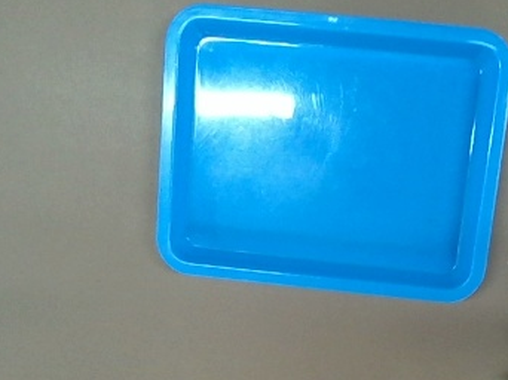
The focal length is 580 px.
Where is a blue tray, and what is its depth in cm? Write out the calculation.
Location: (331, 141)
Endpoints: (162, 137), (498, 168)
Apparent span = sqrt((498 - 162)^2 + (168 - 137)^2) = 337 px
Physical span ≈ 32.9 cm
Depth = focal length * physical span / apparent span = 580 * 32.9 / 337 = 56.6 cm
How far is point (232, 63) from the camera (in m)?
0.575
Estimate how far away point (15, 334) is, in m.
0.639
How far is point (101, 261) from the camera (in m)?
0.619
